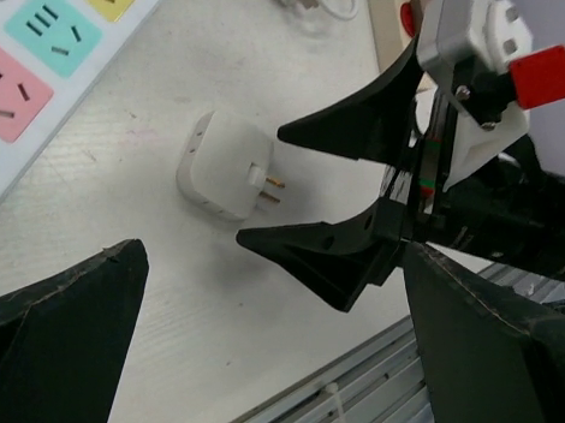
In photo terms, if a rope tied to the power strip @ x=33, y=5 is pulled leftwards, does the power strip move toward the centre or away from the centre? Return JSON. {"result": "away from the centre"}
When the plug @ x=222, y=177 is pulled away from the power strip, which side of the plug goes first, left or right? Return JSON. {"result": "right"}
